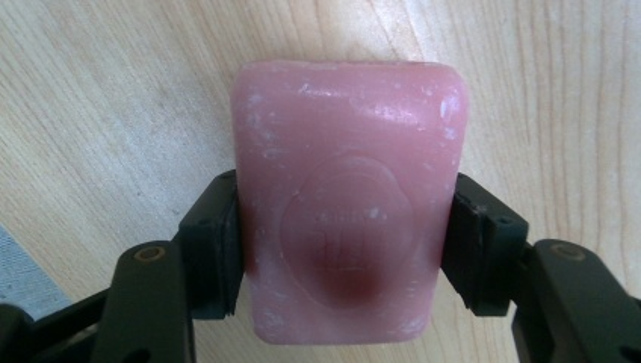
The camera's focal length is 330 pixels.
- Work out how much farther the surface at x=505, y=43 lies from the camera than the surface at x=410, y=200 does. Measure in cm.
- Roughly 2.4 centimetres.
- From where this photo was taken, how far away is the surface at x=97, y=130 in cm?
- Roughly 9.8 centimetres.
- the depth at the surface at x=522, y=159 in cm?
- Roughly 10.6 centimetres.
- Looking at this photo, what's the depth of the surface at x=566, y=159 in cm?
- Roughly 10.5 centimetres.
- What's the range from the camera to the surface at x=455, y=102 in cm?
- Roughly 6.2 centimetres.
- How far off is the surface at x=89, y=256 from whoever took this picture in cm?
- Roughly 11.3 centimetres.
- how far the surface at x=97, y=130 from the surface at x=455, y=102
Measure in cm.
- Roughly 9.9 centimetres.
